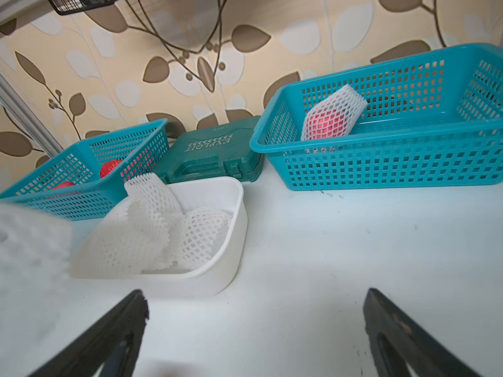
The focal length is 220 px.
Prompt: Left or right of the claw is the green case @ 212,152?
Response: Left.

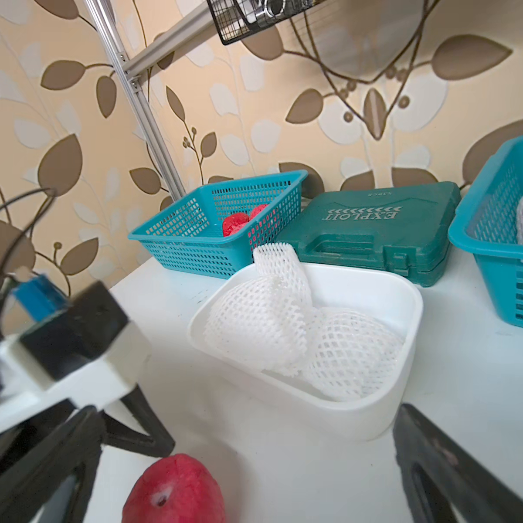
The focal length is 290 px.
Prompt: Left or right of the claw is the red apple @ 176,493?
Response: Left.

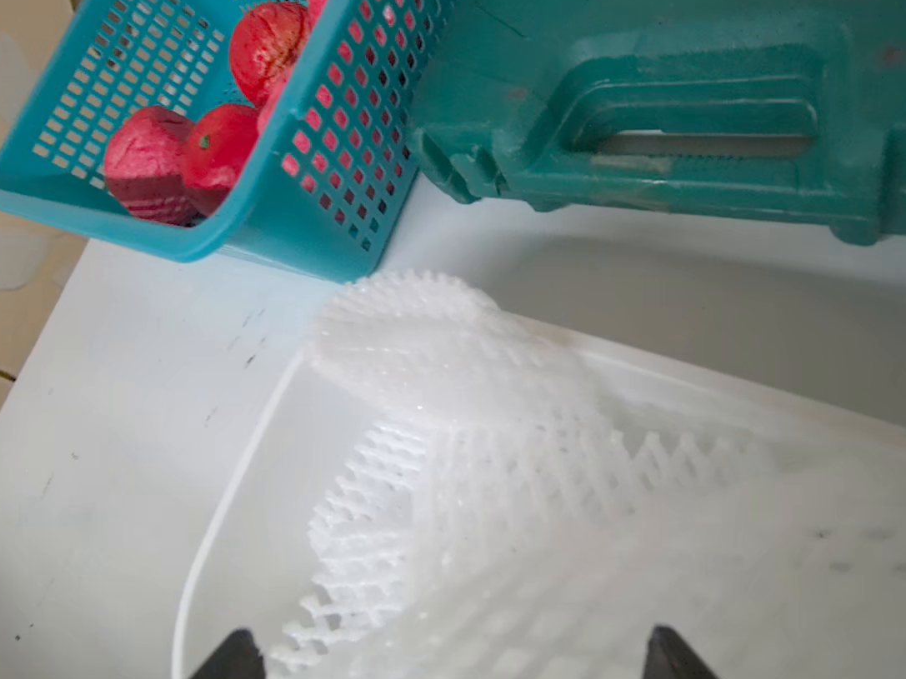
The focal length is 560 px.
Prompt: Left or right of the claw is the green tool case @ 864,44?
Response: Right.

